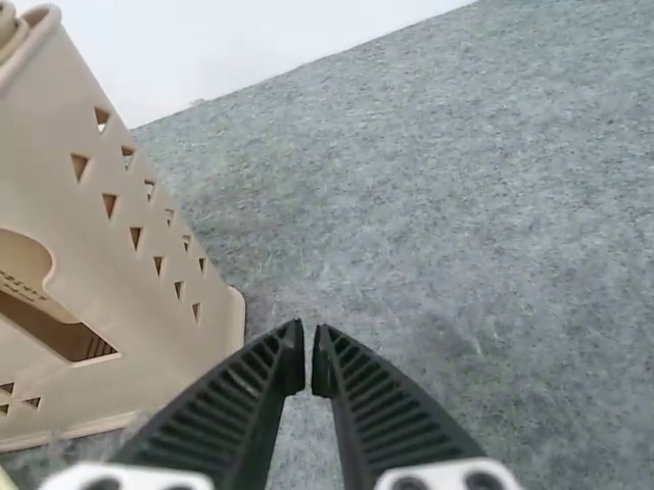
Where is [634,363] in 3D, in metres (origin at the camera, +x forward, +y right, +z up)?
(0.174, 0.117, -0.046)

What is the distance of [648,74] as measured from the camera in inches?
10.14

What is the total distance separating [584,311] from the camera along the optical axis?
0.626ft

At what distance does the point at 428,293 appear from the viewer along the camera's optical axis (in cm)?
21.6

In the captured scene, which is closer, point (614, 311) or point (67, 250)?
point (67, 250)

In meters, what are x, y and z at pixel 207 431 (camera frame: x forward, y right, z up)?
(0.087, -0.021, -0.035)

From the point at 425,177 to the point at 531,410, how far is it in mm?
132

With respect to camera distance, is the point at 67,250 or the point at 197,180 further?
the point at 197,180

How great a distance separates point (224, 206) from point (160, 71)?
205 millimetres

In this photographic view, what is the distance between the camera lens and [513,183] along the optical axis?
23.8cm

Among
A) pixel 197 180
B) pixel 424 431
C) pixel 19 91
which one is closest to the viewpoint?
pixel 424 431

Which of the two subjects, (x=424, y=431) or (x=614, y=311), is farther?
(x=614, y=311)

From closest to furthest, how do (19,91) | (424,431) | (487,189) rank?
(424,431), (19,91), (487,189)

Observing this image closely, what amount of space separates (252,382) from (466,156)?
199 mm

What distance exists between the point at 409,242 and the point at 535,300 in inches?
2.56

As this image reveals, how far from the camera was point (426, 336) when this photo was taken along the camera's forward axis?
20.5 cm

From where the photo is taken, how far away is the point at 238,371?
0.11 m

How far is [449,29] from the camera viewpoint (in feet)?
1.12

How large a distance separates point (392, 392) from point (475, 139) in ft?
0.66

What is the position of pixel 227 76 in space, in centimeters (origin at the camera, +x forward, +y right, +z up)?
(43.7, -8.9, 15.5)

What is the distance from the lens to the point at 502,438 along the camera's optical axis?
175mm

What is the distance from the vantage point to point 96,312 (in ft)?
0.52

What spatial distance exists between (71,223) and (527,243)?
18.7cm
